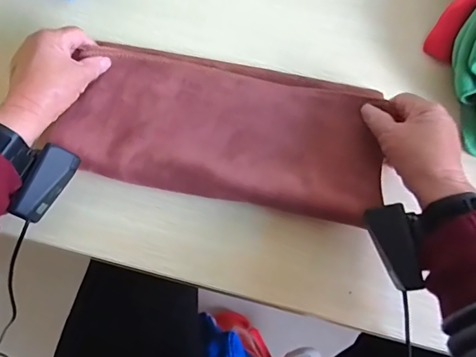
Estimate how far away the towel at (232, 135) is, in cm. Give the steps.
Opposite edges: (41, 135), (382, 198)
True span ≈ 35.5 cm
Span in pixels = √((382 - 41)² + (198 - 135)²) = 347 px
Focal length ≈ 410 px
Depth = focal length × true span / span in pixels = 410 × 35.5 / 347 = 41.9 cm
